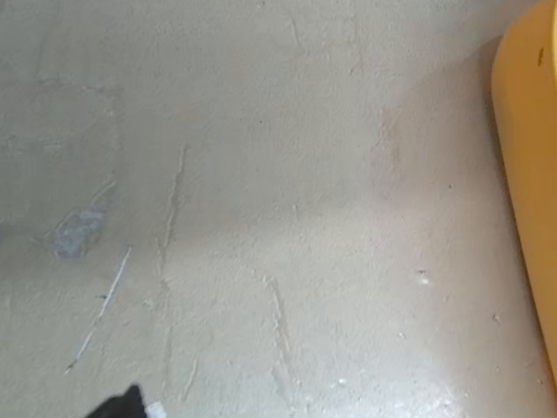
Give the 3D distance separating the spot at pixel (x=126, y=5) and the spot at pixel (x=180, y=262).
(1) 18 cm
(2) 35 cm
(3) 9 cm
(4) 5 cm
(3)
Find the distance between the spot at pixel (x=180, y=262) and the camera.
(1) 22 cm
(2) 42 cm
(1)
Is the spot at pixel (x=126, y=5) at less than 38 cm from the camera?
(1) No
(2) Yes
(2)
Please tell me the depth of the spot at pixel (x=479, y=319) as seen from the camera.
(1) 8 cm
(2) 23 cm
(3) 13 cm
(2)
